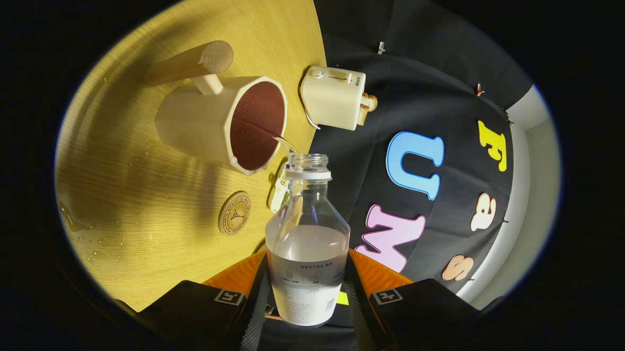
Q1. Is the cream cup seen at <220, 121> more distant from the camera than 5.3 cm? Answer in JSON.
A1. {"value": true}

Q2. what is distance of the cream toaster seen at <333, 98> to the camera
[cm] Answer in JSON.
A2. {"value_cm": 39.4}

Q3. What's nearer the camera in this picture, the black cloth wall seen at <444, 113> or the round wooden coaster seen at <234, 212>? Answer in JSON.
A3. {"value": "round wooden coaster"}

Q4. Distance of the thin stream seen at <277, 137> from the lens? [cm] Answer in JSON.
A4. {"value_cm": 13.8}

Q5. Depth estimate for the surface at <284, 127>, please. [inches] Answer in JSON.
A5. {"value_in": 5.6}

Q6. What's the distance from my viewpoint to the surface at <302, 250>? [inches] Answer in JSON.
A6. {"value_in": 3.7}

